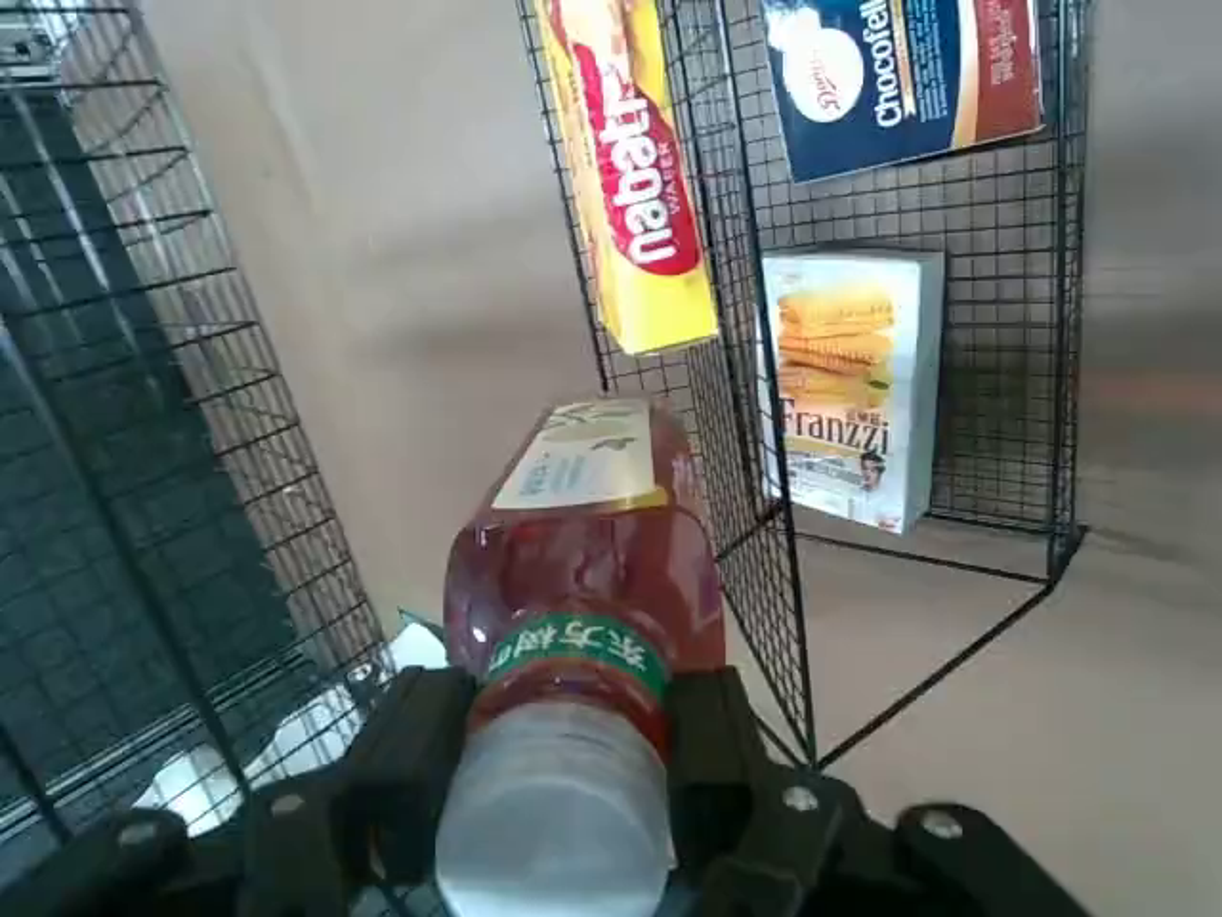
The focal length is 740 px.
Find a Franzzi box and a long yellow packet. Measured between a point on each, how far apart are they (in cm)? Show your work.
Franzzi box: pixel (854, 319), depth ≈ 40.0 cm
Long yellow packet: pixel (600, 42), depth ≈ 23.9 cm
Gap across the image ≈ 14.6 cm
Depth gap = 40.0 − 23.9 = 16.1 cm
Total distance = √(gap across the image² + depth gap²) = √(14.6² + 16.1²) = 21.7 cm
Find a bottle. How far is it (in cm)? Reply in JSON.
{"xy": [548, 835], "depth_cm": 10.7}
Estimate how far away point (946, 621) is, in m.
0.494
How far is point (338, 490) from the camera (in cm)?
114.1
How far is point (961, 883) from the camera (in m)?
0.085
